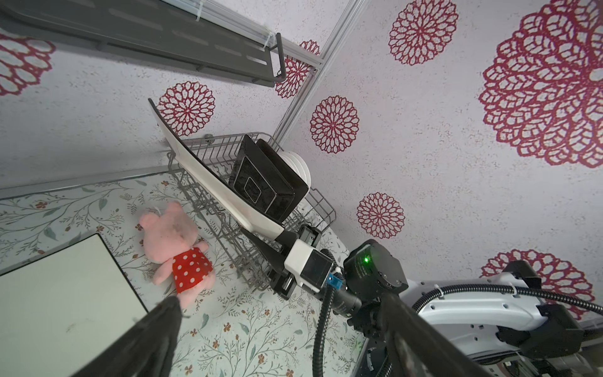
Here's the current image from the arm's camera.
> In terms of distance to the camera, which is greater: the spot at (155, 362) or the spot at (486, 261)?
spot at (486, 261)
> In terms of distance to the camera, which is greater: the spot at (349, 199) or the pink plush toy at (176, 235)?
spot at (349, 199)
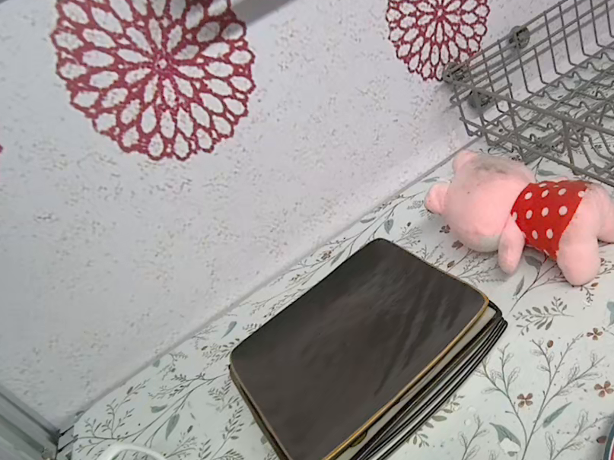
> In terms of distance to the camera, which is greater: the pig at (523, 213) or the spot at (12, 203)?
spot at (12, 203)
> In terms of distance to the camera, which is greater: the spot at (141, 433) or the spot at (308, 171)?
spot at (308, 171)
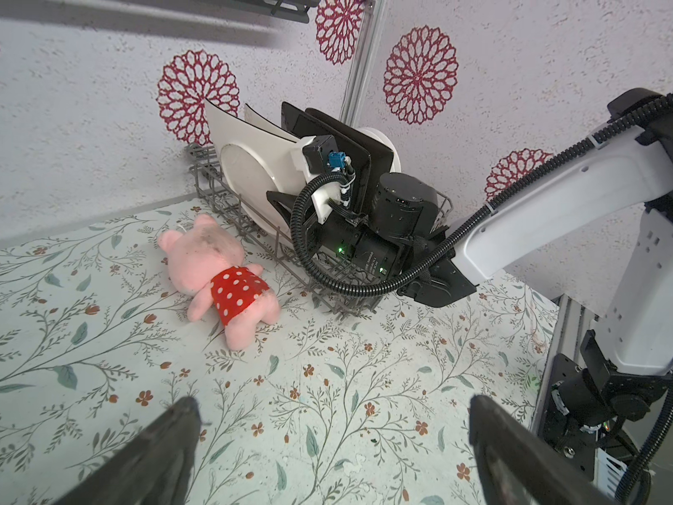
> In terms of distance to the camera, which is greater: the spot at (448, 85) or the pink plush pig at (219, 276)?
spot at (448, 85)
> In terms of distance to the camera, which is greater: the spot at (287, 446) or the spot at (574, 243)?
spot at (574, 243)
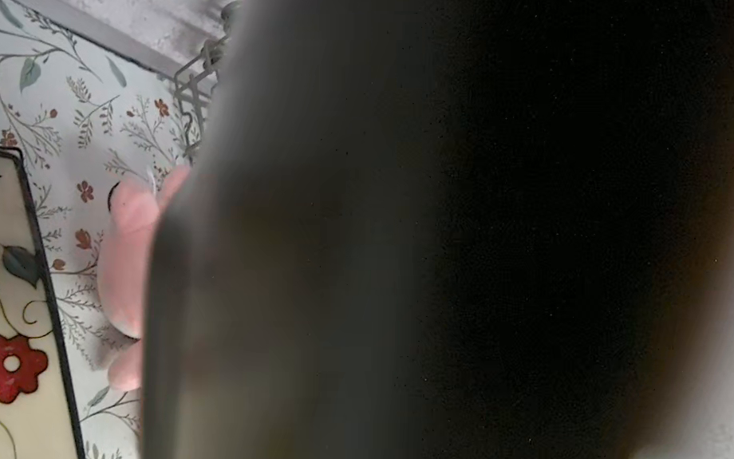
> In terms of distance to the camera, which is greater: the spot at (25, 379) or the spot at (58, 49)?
spot at (58, 49)
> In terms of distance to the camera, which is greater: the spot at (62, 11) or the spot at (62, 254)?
spot at (62, 11)
